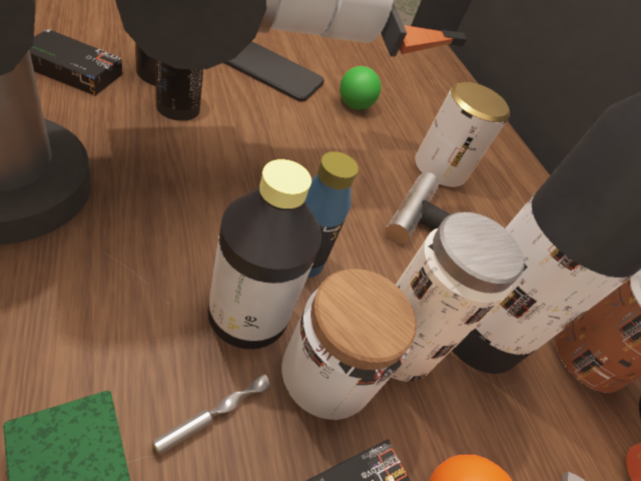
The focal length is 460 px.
point-to-point distance the can seen at x=462, y=133–the bottle seen at x=263, y=258: 33.5 centimeters.
3D distance between the phone seen at x=276, y=72 and the jar seen at x=456, y=286: 46.0 centimeters.
the can seen at x=462, y=133 z distance from camera: 53.1 centimeters.
3D distance between pixel x=280, y=105 and pixel x=79, y=208: 29.6 centimeters.
more distant: the bottle seen at x=263, y=258 or the phone seen at x=276, y=72: The phone.
